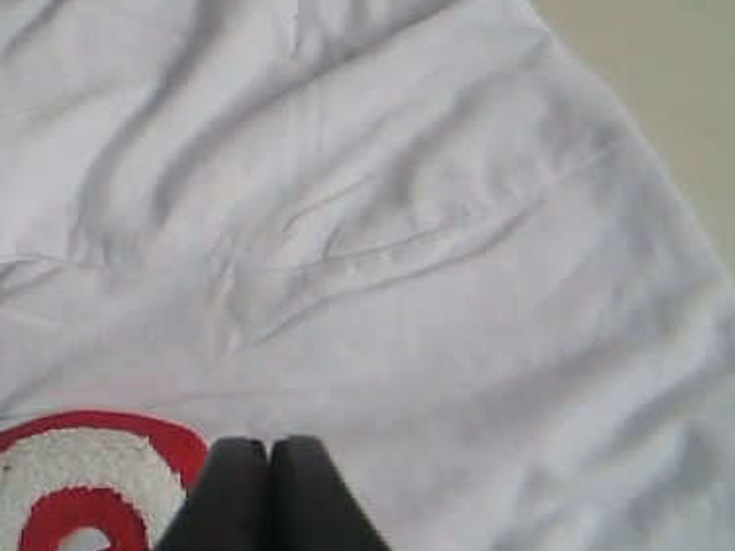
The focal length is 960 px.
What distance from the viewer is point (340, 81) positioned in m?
0.31

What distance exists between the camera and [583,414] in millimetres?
282

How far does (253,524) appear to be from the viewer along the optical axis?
3.69 inches

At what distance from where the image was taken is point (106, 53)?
1.033 feet

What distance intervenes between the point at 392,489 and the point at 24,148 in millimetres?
161

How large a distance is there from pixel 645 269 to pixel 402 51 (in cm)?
9.9

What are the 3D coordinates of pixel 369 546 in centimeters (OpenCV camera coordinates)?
(0.0, 2.5, 9.1)

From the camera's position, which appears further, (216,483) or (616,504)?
(616,504)

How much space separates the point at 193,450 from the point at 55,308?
0.06m

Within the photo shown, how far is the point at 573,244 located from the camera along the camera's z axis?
292 mm

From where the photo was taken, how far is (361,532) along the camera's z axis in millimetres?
94

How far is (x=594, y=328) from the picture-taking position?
0.940ft

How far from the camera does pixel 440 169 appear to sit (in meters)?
0.30

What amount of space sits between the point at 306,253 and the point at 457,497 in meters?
0.08

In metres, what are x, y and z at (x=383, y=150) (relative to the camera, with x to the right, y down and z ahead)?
(0.005, -0.039, 0.302)

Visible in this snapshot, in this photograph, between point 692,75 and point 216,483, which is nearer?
point 216,483

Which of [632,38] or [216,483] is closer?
[216,483]

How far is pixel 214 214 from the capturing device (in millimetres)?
300

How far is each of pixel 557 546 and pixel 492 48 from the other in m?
0.15

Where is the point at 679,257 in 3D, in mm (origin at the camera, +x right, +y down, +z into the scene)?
(88, -5, 290)

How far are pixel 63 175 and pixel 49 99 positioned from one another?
0.091 feet
